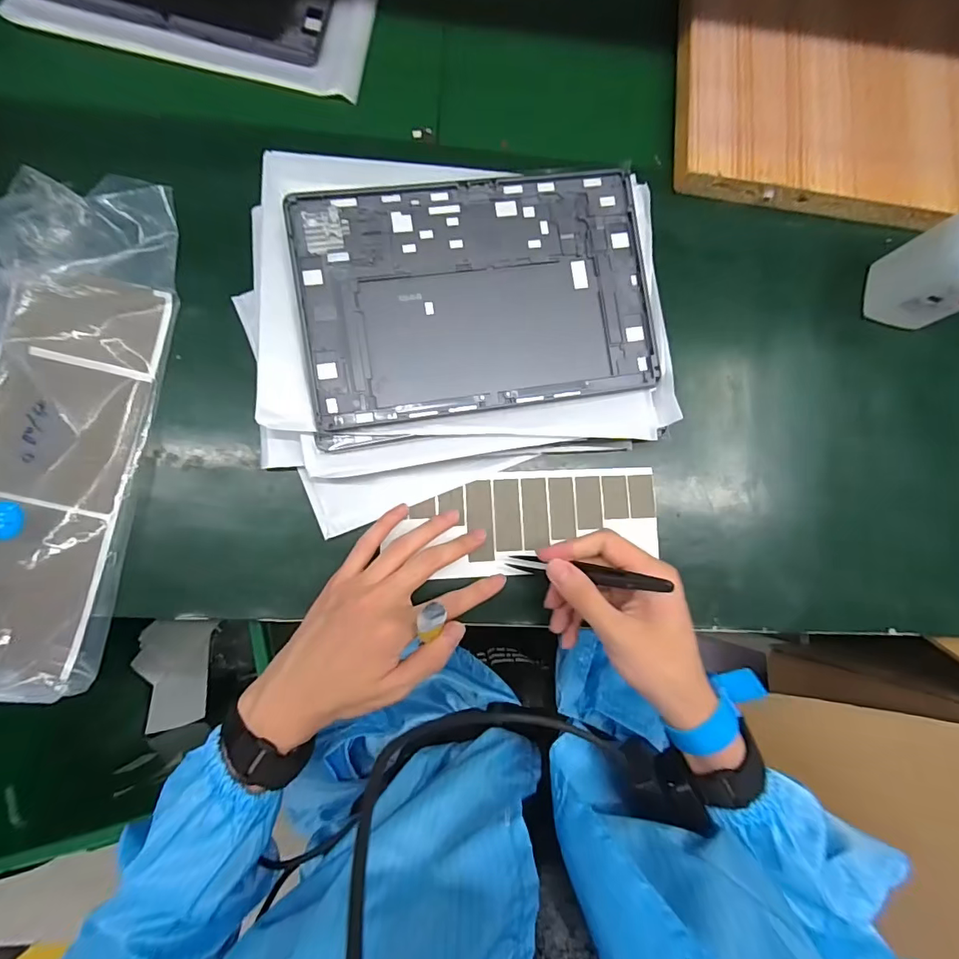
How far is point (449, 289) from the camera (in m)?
0.348
